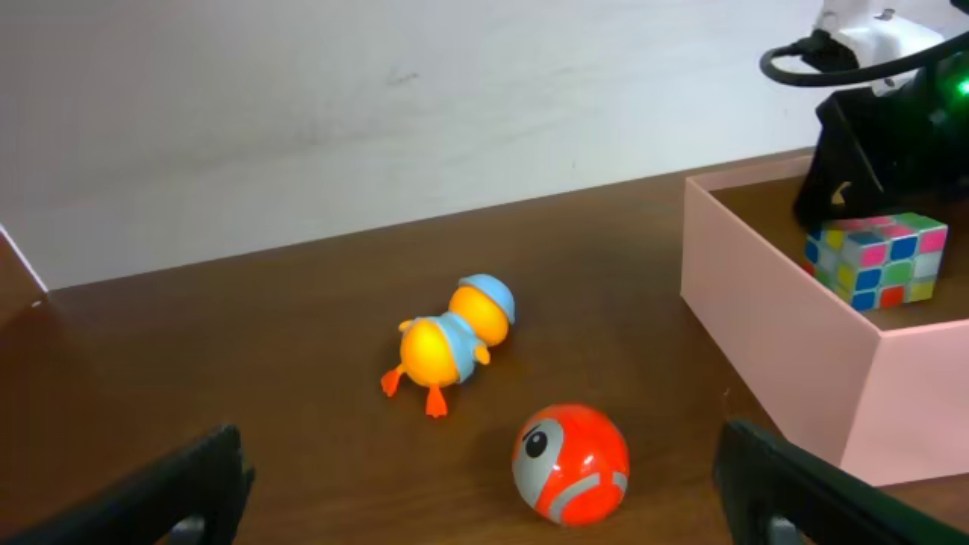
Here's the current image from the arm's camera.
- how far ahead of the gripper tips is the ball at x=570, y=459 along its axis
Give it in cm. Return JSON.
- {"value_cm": 9.4}
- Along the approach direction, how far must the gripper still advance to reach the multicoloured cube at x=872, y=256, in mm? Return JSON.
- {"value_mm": 195}
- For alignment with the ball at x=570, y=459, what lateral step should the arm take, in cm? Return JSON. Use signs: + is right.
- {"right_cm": 3.9}
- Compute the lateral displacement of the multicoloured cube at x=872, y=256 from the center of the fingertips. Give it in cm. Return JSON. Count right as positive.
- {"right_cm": 23.1}
